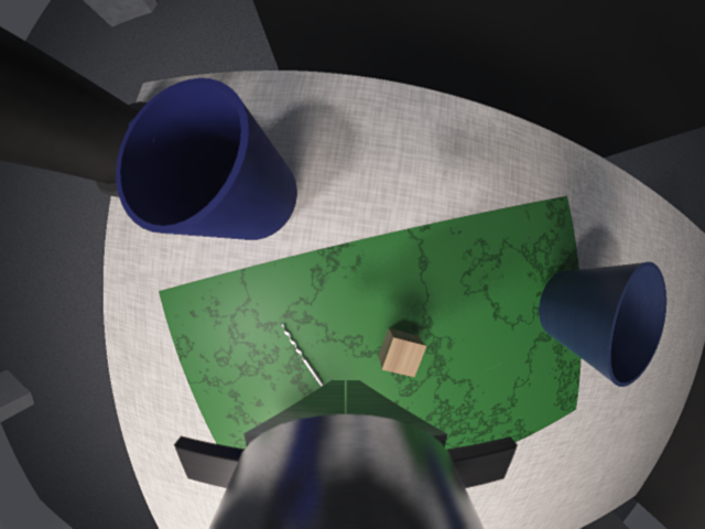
Measured left/right from the fingertips, the cup at (594, 312) sits 6in to the right.
Measured sideways from the fingers, the position of the mug at (197, 162) is 4in to the left.
Depth aside, aligning with the point at (421, 304) needs a move of 2in to the right and 1in up.
Relative to the gripper's fingertips, the point at (384, 197) is positioned 1in to the right, 4in up and 3in forward.
Looking down the gripper's axis, the fingertips are behind the mug at (197, 162) by 2in.
